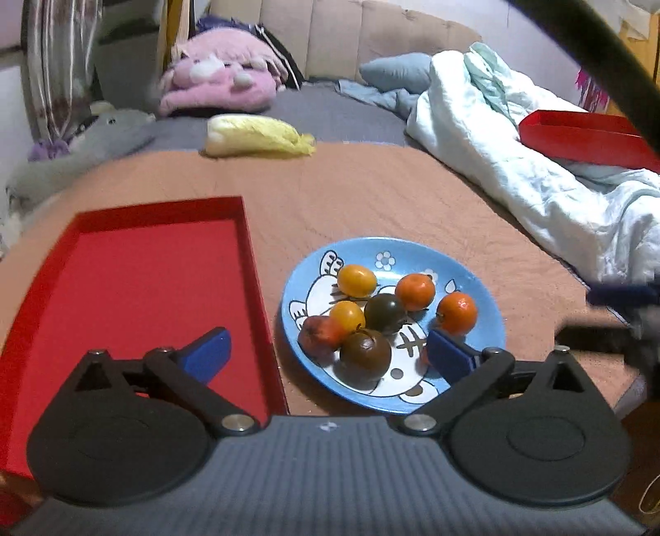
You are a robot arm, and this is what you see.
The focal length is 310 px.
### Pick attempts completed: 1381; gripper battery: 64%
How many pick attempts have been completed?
1381 pick attempts have been completed.

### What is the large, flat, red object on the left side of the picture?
A red tray

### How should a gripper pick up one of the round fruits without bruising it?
Gently, with a light grip

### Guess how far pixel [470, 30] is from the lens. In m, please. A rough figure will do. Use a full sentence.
The distance between the lens and pixel [470, 30] is 1.56 m.

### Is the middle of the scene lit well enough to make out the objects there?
Yes, the middle of the scene is bright and easy to see.

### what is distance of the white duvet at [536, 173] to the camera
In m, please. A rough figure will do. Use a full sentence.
The distance from the camera to the white duvet at [536, 173] is 0.44 m.

